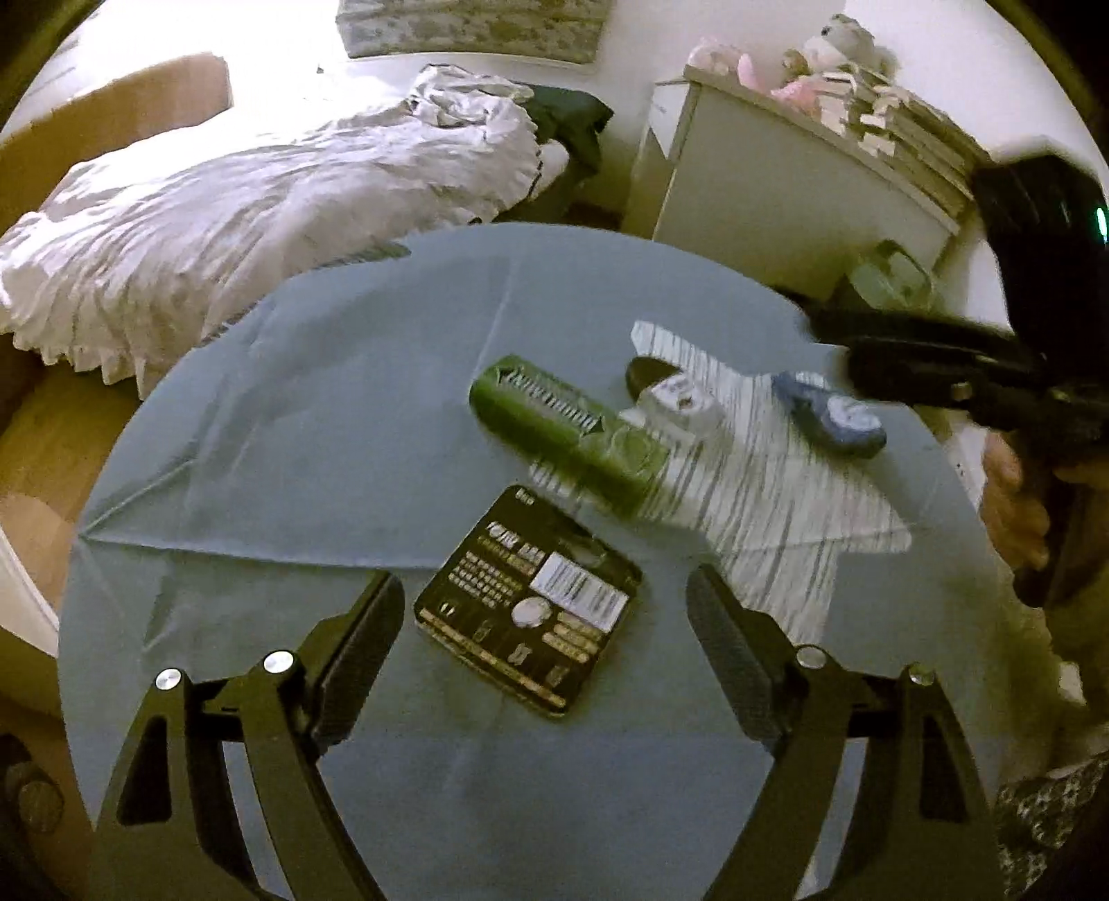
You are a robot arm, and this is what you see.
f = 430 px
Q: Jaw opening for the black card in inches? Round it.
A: Around 2 in across.
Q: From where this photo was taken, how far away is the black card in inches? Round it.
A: It's roughly 5 in from the lens.
